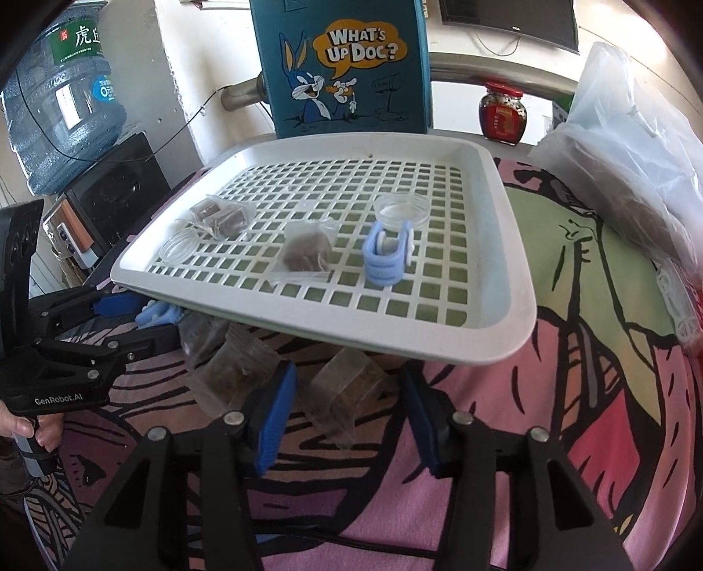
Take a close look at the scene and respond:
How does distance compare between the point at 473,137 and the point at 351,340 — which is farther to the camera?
the point at 473,137

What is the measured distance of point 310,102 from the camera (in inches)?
13.76

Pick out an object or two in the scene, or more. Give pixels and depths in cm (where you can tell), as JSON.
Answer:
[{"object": "black box", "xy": [119, 185]}, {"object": "cartoon-print cloth", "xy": [585, 352]}, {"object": "metal pipe", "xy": [240, 95], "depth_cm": 41.6}, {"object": "water jug", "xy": [66, 101]}, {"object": "clear plastic bag", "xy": [628, 149]}]

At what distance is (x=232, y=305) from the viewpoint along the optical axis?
120mm

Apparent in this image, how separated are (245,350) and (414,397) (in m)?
0.084

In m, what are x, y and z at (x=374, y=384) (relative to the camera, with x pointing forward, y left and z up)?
(0.111, -0.011, -0.038)

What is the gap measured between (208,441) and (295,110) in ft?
1.519

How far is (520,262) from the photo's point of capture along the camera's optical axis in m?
0.116

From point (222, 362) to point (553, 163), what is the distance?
0.379 meters

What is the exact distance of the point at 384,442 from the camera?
10.6cm

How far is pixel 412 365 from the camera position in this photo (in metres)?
0.111

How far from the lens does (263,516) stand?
8.7 cm

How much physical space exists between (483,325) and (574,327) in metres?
0.072

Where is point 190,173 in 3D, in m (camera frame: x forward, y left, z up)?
(0.459, 0.337, 0.262)

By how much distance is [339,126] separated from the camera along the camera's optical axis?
1.205ft

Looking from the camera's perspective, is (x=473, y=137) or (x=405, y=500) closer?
(x=405, y=500)

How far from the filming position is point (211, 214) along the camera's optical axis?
0.709ft
